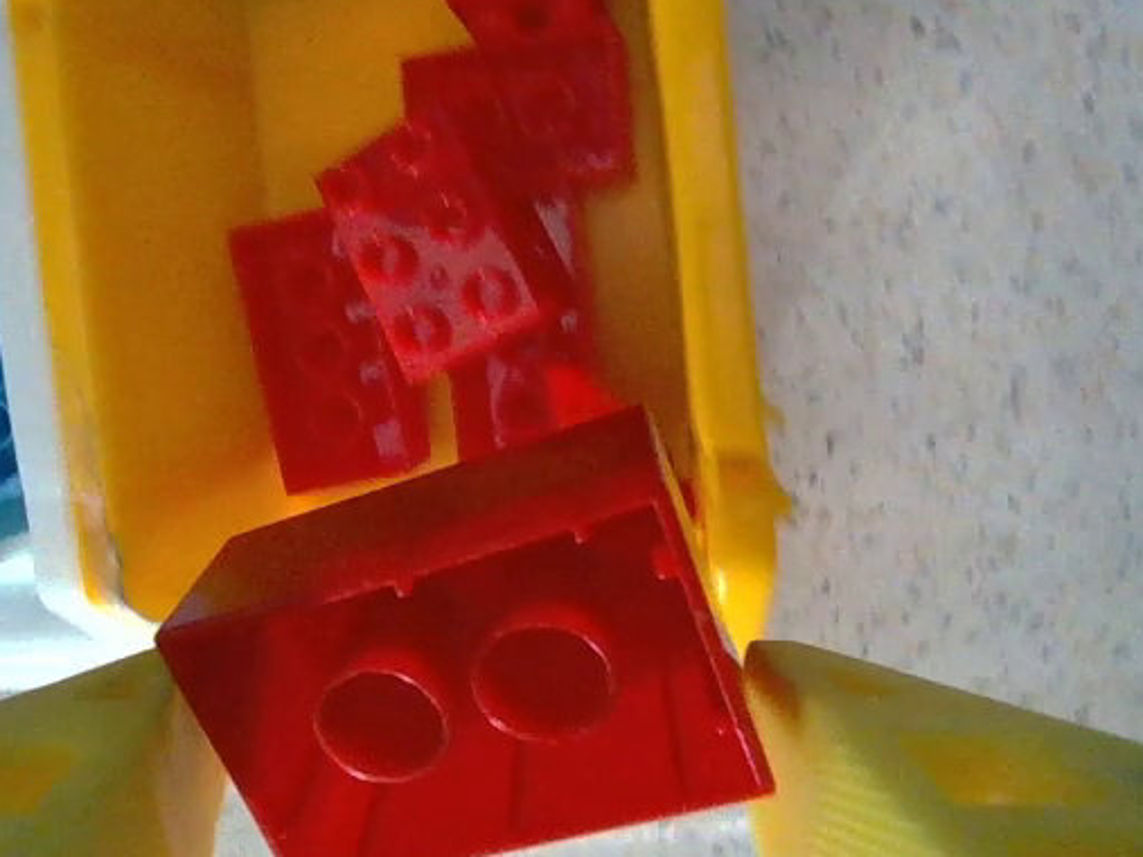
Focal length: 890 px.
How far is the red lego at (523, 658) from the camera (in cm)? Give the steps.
True size ≈ 4.9 cm
Edges: (220, 757), (704, 600)
Apparent size = sqrt((704 - 220)^2 + (757 - 600)^2) = 509 px
Distance from the camera = focal length * true size / apparent size = 890 * 4.9 / 509 = 8.6 cm
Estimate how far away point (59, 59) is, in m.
0.154
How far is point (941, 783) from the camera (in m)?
0.064
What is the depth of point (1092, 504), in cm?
19.4
